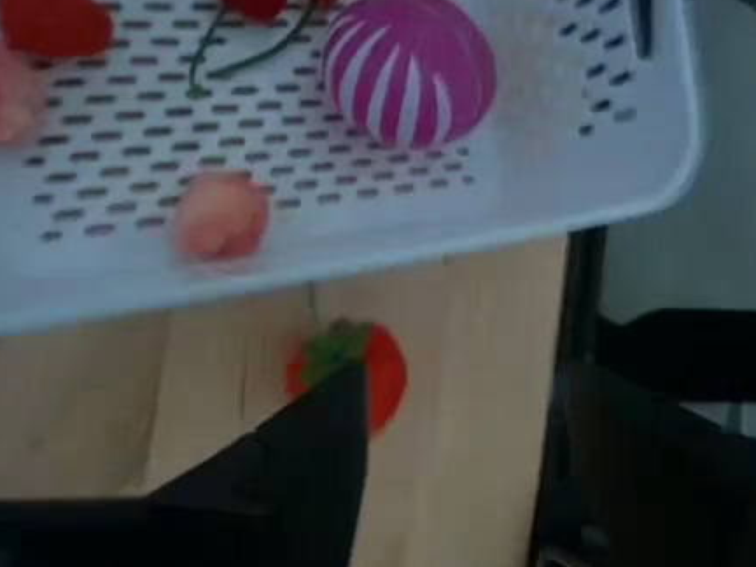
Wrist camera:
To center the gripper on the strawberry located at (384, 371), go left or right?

Left

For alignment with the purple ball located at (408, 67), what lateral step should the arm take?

1.3cm left

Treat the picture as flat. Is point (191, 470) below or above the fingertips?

Below

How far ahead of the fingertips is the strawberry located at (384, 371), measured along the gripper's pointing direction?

Approx. 5.6cm

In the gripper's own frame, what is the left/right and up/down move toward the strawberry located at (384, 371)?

2.0cm left; 2.6cm down

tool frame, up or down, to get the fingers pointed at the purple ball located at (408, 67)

Up

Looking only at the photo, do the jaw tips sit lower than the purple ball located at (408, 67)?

Yes

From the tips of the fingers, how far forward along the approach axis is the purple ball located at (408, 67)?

Approx. 8.5cm

